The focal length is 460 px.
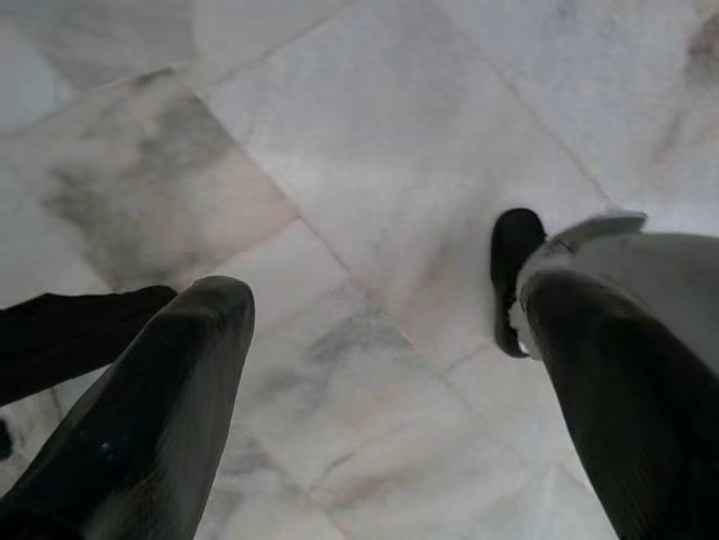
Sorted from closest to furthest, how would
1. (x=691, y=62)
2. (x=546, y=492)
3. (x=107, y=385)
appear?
(x=107, y=385) < (x=691, y=62) < (x=546, y=492)

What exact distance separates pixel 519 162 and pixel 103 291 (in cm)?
63.1

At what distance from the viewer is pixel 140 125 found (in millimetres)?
661

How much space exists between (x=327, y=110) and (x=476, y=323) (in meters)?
0.353

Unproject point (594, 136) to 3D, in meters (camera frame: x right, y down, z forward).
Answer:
(0.295, -0.169, 0.581)

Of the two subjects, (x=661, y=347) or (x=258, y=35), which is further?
(x=258, y=35)

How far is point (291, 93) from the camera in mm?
625

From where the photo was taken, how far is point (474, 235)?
0.609 meters

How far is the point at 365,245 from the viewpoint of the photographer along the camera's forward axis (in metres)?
0.630

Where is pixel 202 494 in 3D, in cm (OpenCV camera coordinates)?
(-2.7, 3.8, 7.6)

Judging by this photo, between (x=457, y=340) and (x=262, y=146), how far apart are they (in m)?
0.381

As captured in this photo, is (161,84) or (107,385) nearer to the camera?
(107,385)

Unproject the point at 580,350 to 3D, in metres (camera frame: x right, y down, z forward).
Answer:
(0.037, 0.014, 0.079)

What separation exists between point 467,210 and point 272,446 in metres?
0.440

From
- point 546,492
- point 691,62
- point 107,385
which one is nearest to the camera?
point 107,385

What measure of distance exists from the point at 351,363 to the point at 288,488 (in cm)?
21.2

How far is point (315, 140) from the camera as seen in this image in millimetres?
627

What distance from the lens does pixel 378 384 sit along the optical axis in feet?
2.122

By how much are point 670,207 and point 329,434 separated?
1.802 ft

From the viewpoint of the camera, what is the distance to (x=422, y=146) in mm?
608

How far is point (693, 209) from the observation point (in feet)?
1.894

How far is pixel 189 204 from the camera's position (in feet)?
2.174

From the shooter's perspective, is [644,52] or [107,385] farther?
[644,52]
